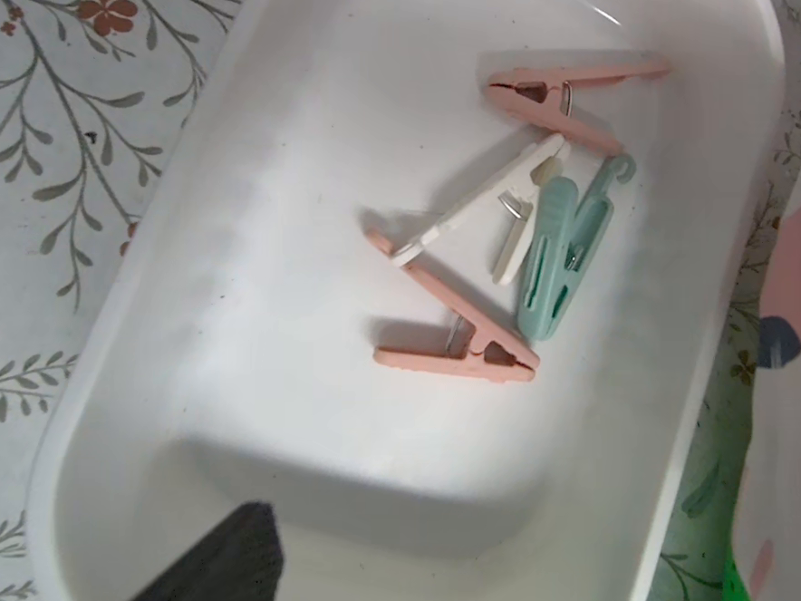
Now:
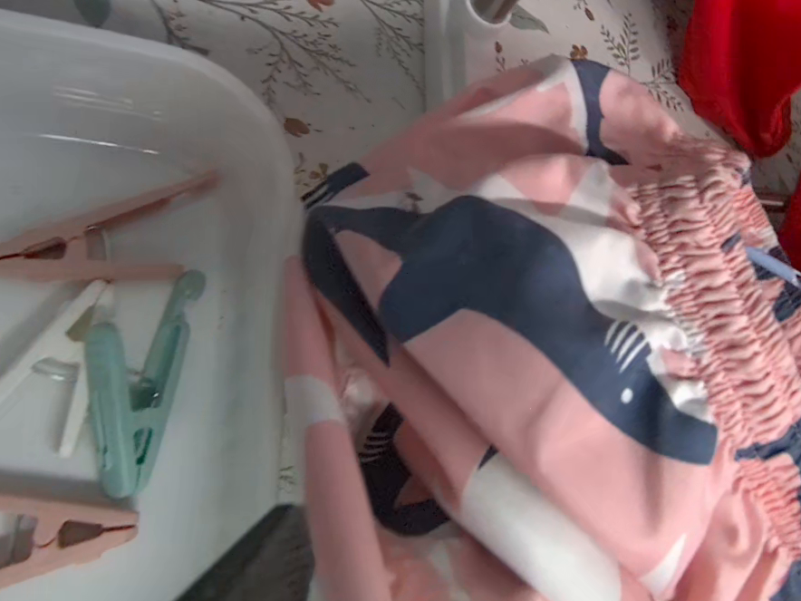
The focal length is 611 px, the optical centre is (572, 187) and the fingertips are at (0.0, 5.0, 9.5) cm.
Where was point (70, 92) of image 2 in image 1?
out of view
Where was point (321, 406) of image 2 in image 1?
out of view
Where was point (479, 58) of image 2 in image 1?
out of view
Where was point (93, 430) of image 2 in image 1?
[527, 270]
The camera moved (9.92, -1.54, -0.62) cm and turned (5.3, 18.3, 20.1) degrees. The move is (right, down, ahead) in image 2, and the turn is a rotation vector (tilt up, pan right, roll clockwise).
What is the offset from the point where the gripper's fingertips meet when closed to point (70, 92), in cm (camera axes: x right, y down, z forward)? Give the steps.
In image 1: out of view, so can't triangulate
Depth ~ 22.4 cm
Right of the camera ~ -18.5 cm
Down from the camera ~ -3.3 cm
Offset = (right, down, depth) - fingertips = (-18.5, -3.3, 22.4) - (0.0, 5.0, 9.5) = (-18.5, -8.3, 12.9) cm
If I closed now, would that point be between the fingertips? no
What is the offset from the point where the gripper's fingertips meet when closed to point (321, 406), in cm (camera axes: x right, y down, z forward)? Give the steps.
In image 1: out of view, so can't triangulate
Depth ~ 15.5 cm
Right of the camera ~ -6.4 cm
Down from the camera ~ 5.2 cm
Offset = (right, down, depth) - fingertips = (-6.4, 5.2, 15.5) - (0.0, 5.0, 9.5) = (-6.4, 0.2, 6.0) cm
If I closed now, would that point be between the fingertips? no
